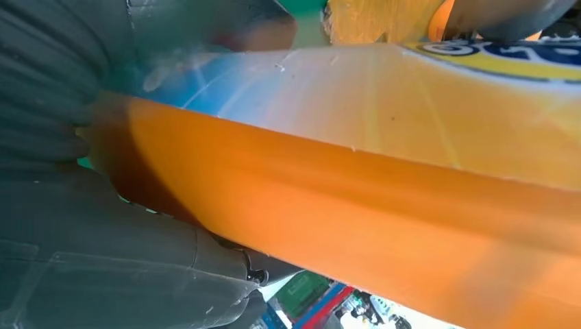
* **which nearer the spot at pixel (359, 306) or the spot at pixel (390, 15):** the spot at pixel (390, 15)
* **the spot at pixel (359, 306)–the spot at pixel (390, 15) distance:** 3.80 m
